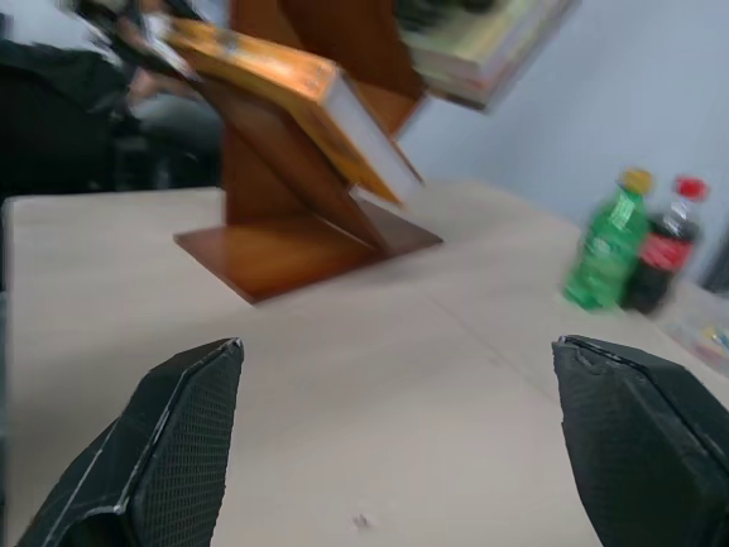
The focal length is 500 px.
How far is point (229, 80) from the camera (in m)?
0.42
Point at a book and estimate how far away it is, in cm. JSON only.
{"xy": [305, 82], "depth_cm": 34.7}
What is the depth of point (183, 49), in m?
0.42
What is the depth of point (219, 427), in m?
0.09
